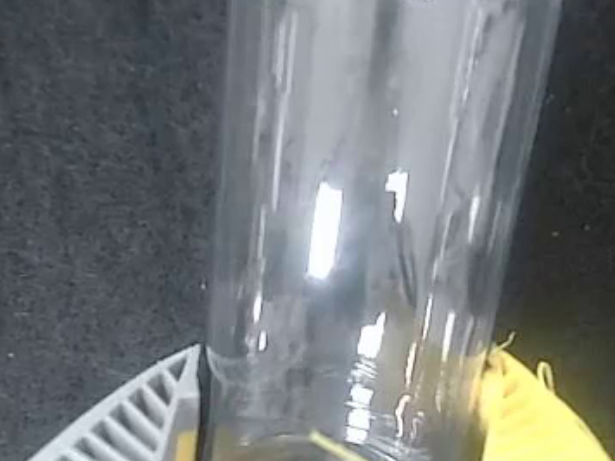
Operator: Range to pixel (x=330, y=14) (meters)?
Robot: 0.102 metres
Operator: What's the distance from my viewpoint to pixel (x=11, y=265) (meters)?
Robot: 0.152 metres
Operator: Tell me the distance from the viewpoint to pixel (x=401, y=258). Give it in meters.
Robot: 0.109 metres
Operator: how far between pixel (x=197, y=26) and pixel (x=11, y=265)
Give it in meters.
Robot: 0.059 metres
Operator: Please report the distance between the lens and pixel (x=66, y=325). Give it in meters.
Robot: 0.154 metres
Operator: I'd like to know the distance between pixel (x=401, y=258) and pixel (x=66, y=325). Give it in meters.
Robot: 0.077 metres
